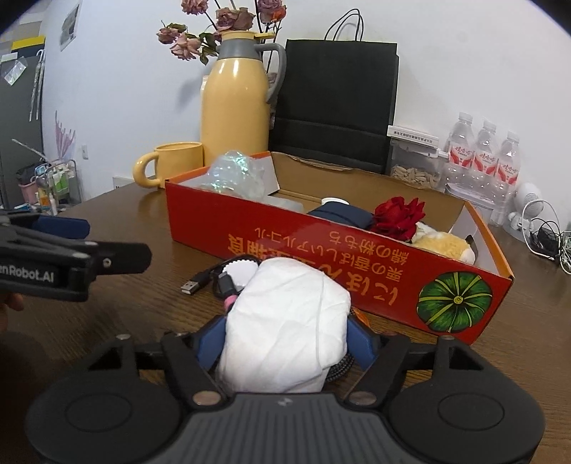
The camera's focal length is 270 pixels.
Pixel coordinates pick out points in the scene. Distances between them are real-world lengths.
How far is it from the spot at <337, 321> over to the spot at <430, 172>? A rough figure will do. approx. 44 cm
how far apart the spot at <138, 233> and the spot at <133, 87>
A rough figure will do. approx. 96 cm
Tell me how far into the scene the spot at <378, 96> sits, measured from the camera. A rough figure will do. approx. 42 cm
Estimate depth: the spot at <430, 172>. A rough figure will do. approx. 44 cm
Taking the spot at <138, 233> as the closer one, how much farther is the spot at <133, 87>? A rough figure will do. approx. 51 cm
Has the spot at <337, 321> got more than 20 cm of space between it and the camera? no
